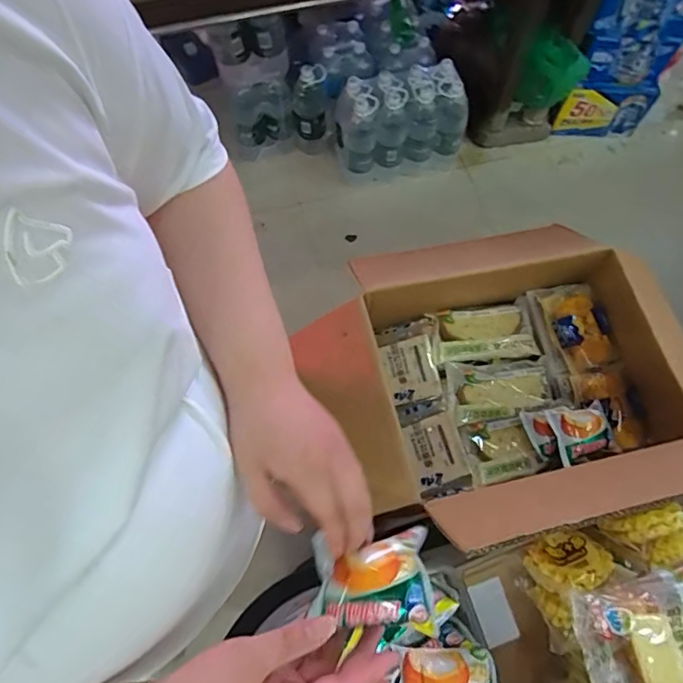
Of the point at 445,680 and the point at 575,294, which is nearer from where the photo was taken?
the point at 445,680

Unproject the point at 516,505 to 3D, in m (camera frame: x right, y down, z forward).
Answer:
(0.214, 0.199, 0.626)

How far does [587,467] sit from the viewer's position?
0.670 meters

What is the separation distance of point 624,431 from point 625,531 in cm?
28.5

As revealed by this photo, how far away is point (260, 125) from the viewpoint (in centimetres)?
167.1

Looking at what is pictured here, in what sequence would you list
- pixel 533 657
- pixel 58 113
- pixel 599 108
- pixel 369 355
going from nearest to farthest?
pixel 58 113 → pixel 533 657 → pixel 369 355 → pixel 599 108

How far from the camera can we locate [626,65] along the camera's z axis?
5.053ft

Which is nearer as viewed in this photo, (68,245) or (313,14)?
(68,245)

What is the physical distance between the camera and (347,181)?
182.3cm

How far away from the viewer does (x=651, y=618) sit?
45.4 cm

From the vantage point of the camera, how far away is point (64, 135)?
23.0 cm

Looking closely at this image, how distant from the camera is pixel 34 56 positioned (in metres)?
0.214

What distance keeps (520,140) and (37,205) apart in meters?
2.001

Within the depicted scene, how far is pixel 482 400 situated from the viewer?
32.33 inches

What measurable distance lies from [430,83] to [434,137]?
0.171 metres

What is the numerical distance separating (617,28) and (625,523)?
1507mm

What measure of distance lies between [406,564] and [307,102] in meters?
1.580

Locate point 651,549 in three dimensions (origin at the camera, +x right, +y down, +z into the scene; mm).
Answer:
(321, 214, 528)

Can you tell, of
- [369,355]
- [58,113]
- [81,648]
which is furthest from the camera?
[369,355]

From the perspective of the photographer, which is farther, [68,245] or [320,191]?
[320,191]

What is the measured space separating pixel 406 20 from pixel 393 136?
0.347m

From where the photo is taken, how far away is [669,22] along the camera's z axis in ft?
4.528

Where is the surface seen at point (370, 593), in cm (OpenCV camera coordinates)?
(2.3, 18.7, 39.1)
